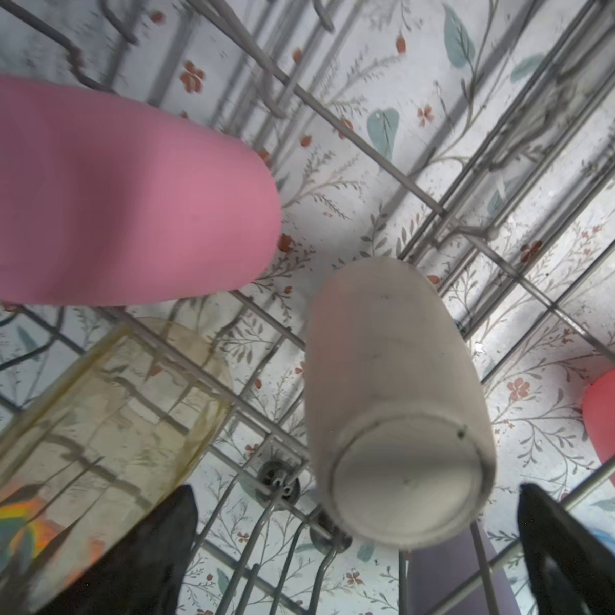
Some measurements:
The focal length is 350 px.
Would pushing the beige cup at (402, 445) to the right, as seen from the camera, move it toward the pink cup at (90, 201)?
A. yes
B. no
B
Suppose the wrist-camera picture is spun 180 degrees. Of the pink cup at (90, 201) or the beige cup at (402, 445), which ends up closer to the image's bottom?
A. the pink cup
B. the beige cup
A
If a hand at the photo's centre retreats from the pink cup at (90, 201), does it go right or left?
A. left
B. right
B
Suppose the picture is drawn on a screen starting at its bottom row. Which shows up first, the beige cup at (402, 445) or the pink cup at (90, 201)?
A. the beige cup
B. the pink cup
A
